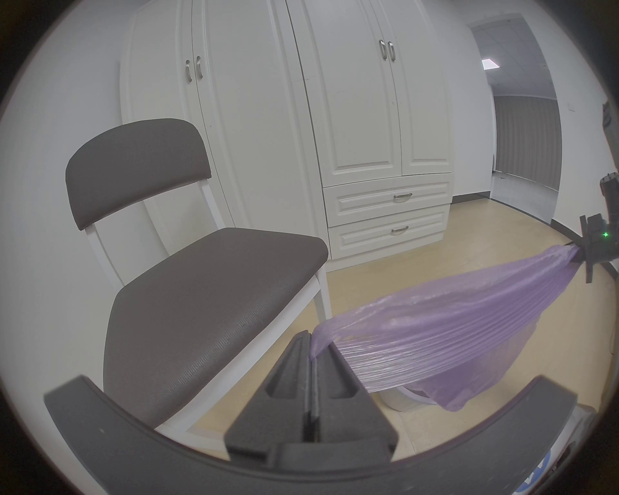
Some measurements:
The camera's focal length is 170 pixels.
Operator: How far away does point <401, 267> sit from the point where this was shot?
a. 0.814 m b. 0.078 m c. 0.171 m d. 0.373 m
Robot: a
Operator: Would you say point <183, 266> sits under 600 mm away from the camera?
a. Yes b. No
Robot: a
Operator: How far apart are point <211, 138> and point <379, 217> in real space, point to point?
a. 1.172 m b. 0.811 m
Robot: b
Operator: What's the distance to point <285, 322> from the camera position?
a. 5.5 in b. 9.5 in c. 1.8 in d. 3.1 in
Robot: b
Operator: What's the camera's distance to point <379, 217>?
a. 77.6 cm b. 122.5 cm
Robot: a
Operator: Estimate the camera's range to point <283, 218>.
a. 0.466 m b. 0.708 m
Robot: b
